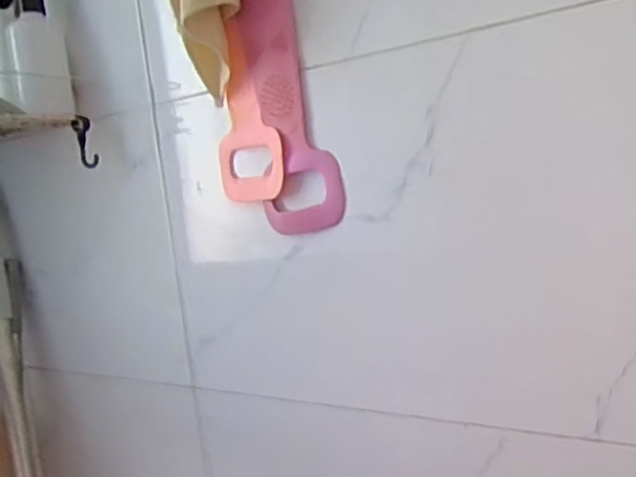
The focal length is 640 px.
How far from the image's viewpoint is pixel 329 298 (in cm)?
58.5

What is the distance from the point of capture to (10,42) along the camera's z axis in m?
0.670

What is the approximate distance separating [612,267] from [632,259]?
0.049 feet

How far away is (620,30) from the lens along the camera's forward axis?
1.271ft

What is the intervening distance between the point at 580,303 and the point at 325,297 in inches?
9.15

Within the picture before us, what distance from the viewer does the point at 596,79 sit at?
0.406 meters

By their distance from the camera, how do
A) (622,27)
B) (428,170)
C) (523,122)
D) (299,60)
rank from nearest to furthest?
(622,27), (523,122), (428,170), (299,60)

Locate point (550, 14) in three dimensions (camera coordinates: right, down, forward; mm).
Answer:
(153, -147, 411)

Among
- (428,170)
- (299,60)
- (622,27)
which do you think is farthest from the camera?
(299,60)

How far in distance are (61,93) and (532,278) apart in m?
0.507

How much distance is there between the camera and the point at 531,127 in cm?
44.0

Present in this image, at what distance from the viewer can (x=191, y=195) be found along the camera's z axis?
891mm

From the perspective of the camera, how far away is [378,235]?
53.2cm

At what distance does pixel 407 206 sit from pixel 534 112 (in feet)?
0.407

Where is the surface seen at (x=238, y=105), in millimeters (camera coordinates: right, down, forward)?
(-71, -118, 576)

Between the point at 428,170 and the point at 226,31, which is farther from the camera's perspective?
the point at 226,31

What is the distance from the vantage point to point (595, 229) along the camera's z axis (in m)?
0.427

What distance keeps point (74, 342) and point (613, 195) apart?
0.762m

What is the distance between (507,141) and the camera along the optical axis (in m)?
0.451

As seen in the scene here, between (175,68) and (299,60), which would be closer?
(299,60)

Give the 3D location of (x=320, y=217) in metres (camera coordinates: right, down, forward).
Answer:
(0.002, -0.017, 0.544)

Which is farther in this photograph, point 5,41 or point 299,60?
point 5,41

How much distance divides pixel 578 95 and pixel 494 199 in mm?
95
